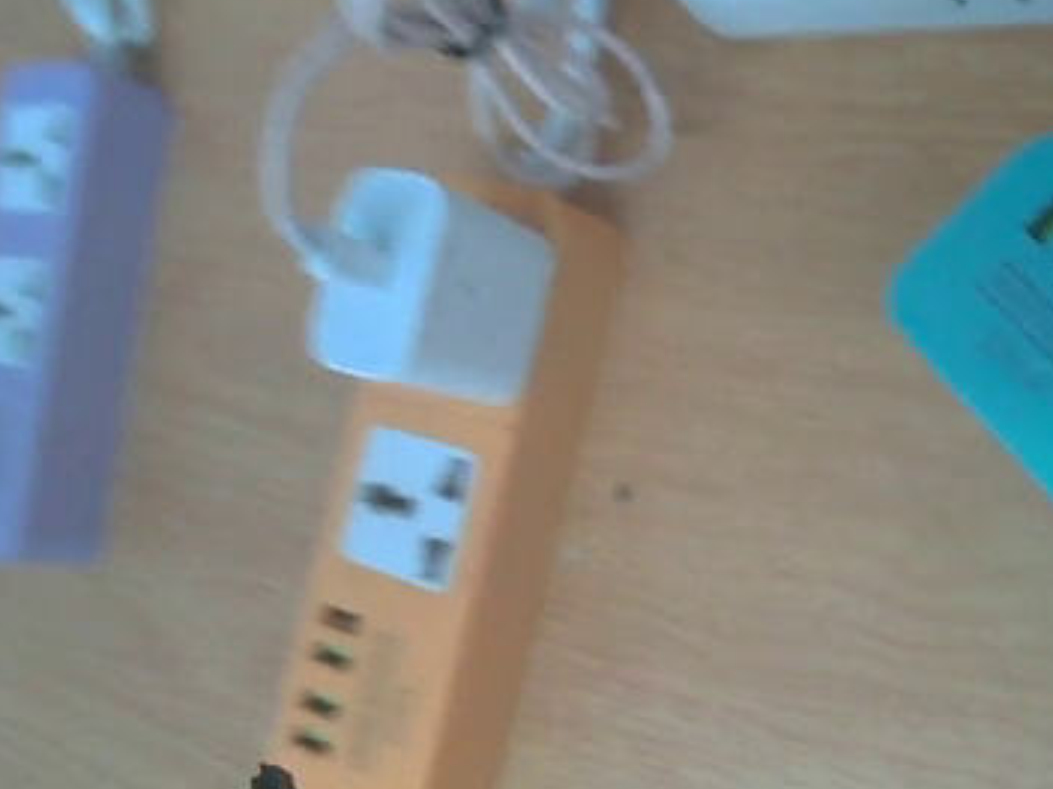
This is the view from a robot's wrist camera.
Q1. To slide the purple power strip near column 79, row 141 toward the white charger, which way should I push it, right or left, from the camera's view?
A1. right

Q2. First claim: the white charger is closer to the camera than the purple power strip near column 79, row 141. Second claim: the purple power strip near column 79, row 141 is closer to the camera than the white charger. Which should be accepted, the second claim or the first claim?
A2. the first claim

Q3. In a horizontally flipped copy of this photo, which side of the purple power strip near column 79, row 141 would the white charger be on: left or right?
A3. left

